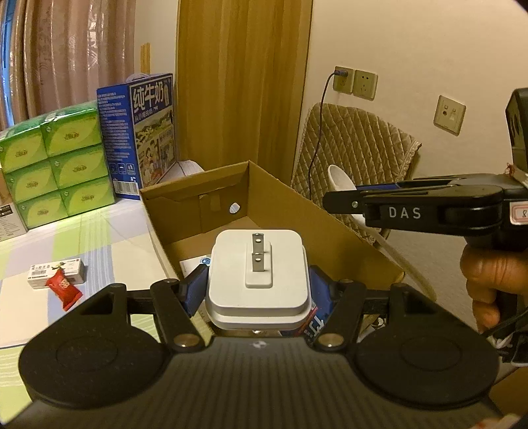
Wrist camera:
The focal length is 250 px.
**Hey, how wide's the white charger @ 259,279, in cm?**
5.5

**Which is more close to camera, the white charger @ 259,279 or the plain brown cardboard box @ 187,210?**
white charger

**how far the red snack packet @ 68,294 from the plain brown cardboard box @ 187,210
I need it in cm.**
26.0

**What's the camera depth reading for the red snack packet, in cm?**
29.2

